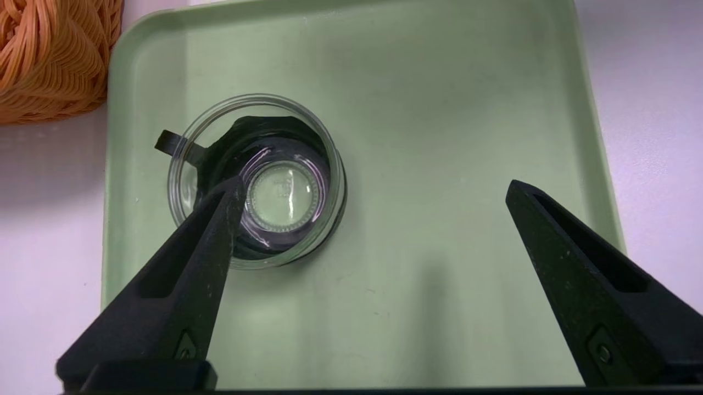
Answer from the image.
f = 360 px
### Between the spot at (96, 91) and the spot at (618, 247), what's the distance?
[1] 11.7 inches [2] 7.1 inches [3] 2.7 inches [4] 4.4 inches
1

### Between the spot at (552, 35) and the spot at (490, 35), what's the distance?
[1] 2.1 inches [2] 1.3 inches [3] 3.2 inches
2

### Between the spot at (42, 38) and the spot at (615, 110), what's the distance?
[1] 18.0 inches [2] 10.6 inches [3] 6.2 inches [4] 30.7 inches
2

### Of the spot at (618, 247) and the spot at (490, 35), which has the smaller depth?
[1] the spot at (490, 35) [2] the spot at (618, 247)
2

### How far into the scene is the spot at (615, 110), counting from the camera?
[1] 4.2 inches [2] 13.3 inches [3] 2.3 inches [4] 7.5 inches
4

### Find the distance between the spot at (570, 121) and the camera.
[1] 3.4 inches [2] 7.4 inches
2

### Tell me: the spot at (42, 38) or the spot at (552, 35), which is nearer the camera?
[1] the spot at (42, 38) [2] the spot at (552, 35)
1

